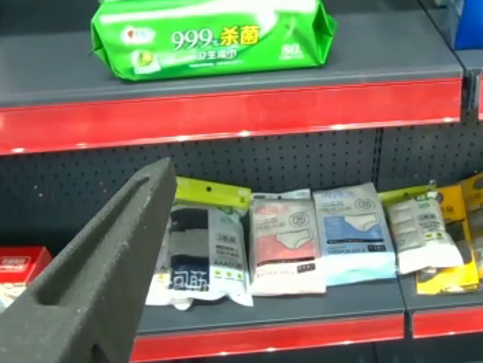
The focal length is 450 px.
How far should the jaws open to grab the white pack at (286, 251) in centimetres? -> To grasp the white pack at (286, 251), the gripper must open about 11.0 cm.
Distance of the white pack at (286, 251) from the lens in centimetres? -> Relative to the camera, the white pack at (286, 251) sits at a depth of 74.0 cm.
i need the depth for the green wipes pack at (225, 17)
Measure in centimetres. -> The distance from the camera to the green wipes pack at (225, 17) comes out to 36.6 cm.
